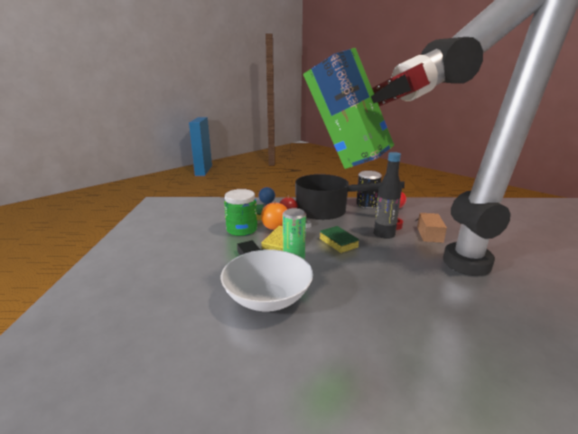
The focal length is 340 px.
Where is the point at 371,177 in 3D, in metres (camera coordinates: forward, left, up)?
(1.095, -0.264, 0.126)

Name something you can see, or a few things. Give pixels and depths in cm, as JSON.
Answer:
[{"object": "can", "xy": [368, 196], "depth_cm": 112.0}, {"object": "box", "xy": [349, 108], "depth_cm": 57.8}, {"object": "bowl", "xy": [266, 279], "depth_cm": 75.9}]

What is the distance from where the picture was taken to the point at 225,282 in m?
0.68

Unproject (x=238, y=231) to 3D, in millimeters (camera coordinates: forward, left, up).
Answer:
(948, 139, -39)

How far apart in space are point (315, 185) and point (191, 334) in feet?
2.31

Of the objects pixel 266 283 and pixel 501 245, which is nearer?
pixel 266 283

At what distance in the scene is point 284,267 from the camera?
765 millimetres

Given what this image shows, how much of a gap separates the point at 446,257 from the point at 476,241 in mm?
77

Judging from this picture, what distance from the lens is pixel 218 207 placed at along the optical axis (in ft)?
3.77

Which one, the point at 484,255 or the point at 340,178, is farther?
the point at 340,178

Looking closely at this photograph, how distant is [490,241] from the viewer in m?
0.93

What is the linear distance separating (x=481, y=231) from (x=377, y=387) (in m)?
0.42

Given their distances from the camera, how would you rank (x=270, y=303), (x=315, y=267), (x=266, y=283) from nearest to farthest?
(x=270, y=303) < (x=266, y=283) < (x=315, y=267)

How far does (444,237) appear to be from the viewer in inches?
36.21

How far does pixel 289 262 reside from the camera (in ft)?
2.50

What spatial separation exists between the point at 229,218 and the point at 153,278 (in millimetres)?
256

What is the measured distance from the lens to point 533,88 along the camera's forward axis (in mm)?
642

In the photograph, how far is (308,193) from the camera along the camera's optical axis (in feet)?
3.40
